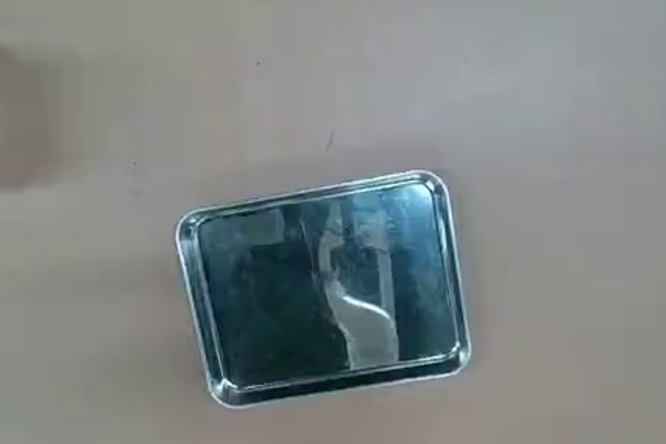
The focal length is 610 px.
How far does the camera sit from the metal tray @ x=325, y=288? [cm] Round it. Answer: Approx. 60 cm.
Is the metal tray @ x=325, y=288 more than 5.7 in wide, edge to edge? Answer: Yes.
